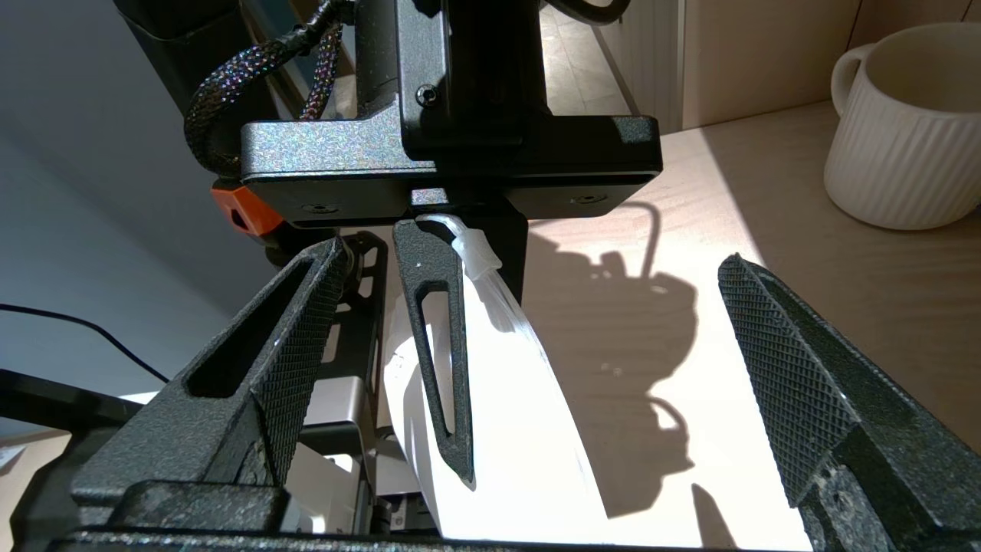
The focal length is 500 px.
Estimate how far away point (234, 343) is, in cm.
8.3
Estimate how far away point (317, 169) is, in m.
0.14
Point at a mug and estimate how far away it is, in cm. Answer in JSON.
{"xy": [904, 122], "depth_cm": 28.1}
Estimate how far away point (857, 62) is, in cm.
34.2
